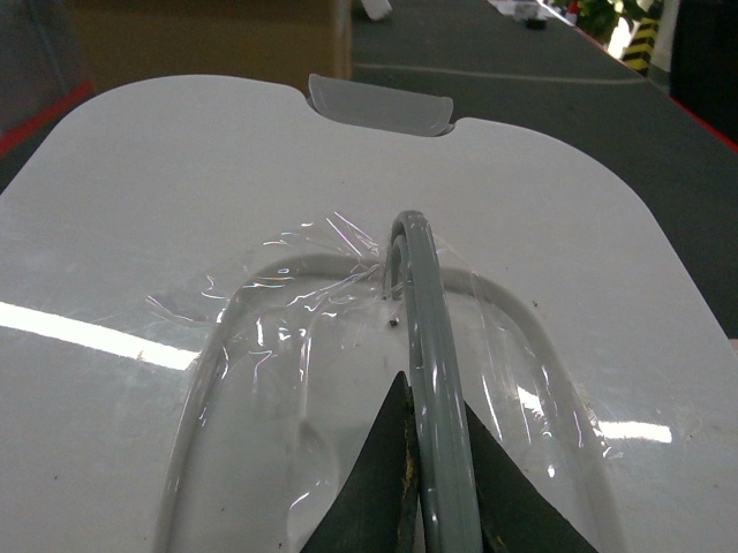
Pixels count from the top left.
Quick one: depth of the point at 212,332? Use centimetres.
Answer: 12.4 centimetres.
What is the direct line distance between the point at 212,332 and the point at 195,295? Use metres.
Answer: 0.015 metres.
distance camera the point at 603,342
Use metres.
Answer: 0.142 metres.
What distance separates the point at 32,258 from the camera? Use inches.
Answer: 5.3 inches.
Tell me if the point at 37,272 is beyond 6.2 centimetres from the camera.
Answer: Yep.
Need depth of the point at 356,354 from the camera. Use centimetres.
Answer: 12.6 centimetres.
